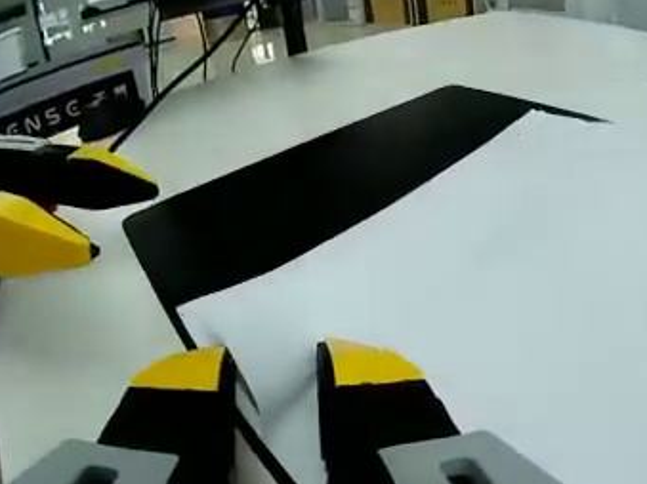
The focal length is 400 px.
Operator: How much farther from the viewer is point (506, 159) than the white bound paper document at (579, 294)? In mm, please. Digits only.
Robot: 95
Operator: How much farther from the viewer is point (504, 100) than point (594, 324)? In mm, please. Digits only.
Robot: 195
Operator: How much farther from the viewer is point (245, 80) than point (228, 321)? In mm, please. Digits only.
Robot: 339
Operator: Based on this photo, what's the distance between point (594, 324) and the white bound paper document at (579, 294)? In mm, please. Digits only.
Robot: 16
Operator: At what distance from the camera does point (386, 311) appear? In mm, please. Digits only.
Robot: 143
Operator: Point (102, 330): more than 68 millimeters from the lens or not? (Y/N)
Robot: Y.
